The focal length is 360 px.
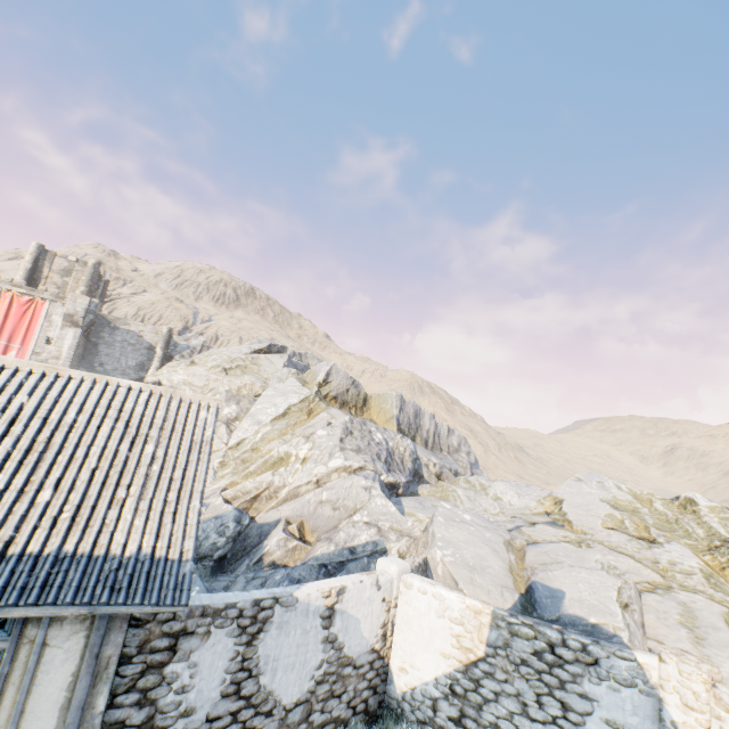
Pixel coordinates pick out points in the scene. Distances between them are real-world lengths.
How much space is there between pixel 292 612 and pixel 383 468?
1300 cm

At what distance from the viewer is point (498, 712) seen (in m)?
7.62

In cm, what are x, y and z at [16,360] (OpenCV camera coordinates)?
(-617, -7, 646)

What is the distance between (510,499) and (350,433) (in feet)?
30.6

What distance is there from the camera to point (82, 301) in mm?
32438

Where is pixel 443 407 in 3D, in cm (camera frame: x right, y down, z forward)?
(1728, 932, 7956)

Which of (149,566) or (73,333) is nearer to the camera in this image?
(149,566)

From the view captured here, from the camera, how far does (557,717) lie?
284 inches

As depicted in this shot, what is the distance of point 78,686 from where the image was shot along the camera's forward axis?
479 centimetres

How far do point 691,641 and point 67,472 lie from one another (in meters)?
13.3

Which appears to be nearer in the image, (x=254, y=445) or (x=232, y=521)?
(x=232, y=521)

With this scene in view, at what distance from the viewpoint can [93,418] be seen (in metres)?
6.42

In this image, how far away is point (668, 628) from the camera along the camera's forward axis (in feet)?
29.1

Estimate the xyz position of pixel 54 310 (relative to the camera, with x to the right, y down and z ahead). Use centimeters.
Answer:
(-2713, -473, 3186)

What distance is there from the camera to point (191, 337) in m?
41.7

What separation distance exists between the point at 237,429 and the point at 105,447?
22.4 m

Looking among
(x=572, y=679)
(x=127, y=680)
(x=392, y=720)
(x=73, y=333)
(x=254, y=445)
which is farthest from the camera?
(x=73, y=333)

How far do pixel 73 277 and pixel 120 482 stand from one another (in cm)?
4175

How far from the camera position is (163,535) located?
563cm

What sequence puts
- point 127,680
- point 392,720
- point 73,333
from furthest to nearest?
point 73,333 → point 392,720 → point 127,680

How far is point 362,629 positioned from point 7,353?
3720 cm

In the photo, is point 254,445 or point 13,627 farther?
point 254,445

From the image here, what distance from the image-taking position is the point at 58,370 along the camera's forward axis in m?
6.71
